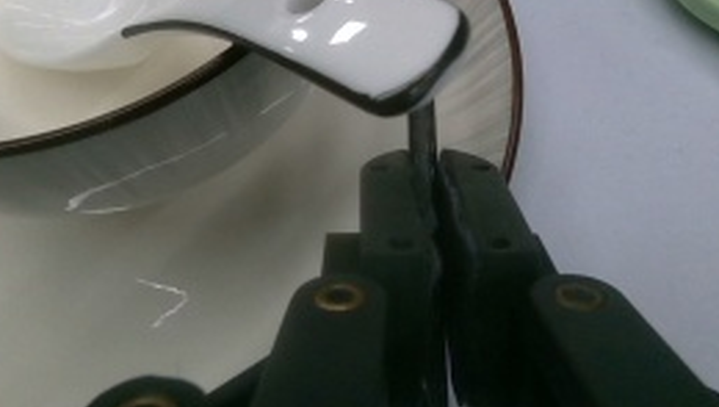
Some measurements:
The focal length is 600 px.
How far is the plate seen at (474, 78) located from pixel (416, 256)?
0.075 meters
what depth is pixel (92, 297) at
0.142 meters
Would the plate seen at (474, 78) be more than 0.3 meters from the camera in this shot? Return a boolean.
false
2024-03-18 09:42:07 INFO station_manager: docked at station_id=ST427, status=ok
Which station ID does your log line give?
The log line gives the station ID as ST427.
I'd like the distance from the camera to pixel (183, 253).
0.146 meters
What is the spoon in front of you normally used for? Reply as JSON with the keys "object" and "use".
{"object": "spoon", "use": "scooping up and eating food or soup"}
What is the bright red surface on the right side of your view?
It's pale greyish-white, not red.
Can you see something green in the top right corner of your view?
Yes, a bit of it.
